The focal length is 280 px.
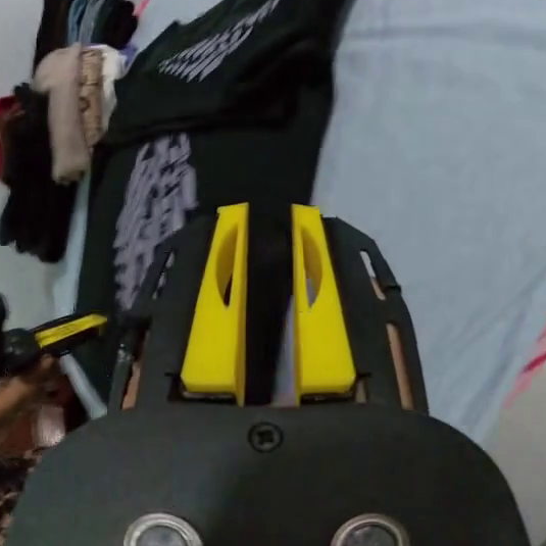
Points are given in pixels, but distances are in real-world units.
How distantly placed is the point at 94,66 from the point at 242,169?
60.0cm

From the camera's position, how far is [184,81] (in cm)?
33.6

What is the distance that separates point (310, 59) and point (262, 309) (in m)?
0.247

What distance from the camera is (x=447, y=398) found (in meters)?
0.190

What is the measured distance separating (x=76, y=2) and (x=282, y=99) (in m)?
0.888

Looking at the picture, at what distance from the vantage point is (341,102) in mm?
242

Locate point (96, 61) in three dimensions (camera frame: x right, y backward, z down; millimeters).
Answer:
(-455, -499, -512)

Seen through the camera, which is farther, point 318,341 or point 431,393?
point 431,393

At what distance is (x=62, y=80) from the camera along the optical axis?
0.460m

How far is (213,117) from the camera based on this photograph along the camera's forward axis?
29.8 cm

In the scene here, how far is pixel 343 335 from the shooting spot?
7.4cm

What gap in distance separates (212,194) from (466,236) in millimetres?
263

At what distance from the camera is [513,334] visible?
164 millimetres

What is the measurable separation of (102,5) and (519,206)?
107.0 cm

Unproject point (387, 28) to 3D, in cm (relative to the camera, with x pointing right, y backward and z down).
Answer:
(12.2, -20.5, -24.4)

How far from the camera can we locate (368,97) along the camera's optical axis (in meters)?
0.226

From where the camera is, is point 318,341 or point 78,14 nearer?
point 318,341

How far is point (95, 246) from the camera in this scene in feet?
1.803

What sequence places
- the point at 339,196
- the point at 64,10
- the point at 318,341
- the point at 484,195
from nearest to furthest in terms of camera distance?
the point at 318,341
the point at 484,195
the point at 339,196
the point at 64,10

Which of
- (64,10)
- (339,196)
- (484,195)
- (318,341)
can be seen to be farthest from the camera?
(64,10)

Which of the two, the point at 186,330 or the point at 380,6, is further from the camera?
the point at 380,6

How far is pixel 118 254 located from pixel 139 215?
0.312 feet

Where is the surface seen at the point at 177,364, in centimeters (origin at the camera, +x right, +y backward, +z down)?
(-2.4, -6.8, 2.3)
